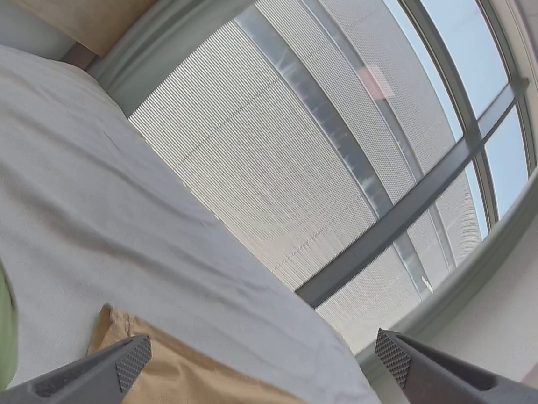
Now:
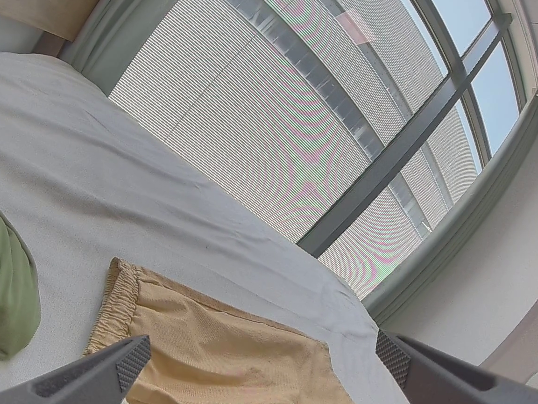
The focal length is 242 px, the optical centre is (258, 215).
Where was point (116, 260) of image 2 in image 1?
[108, 307]
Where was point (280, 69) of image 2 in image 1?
[298, 117]
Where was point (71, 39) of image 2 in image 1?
[101, 55]
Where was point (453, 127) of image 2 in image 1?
[461, 189]
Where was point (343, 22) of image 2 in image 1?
[363, 76]
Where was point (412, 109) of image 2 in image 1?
[423, 168]
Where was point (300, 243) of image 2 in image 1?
[298, 293]
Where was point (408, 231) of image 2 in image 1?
[408, 289]
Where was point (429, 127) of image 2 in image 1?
[439, 189]
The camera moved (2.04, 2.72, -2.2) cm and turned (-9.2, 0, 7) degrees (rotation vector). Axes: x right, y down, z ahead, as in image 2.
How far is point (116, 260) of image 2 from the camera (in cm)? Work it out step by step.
Same point in image 1: (108, 307)
Lens distortion: too large to triangulate
Depth by eye ~ 26.4 cm
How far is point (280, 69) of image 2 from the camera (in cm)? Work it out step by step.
Same point in image 1: (298, 117)
Lens distortion: too large to triangulate
Depth by eye ~ 106.5 cm
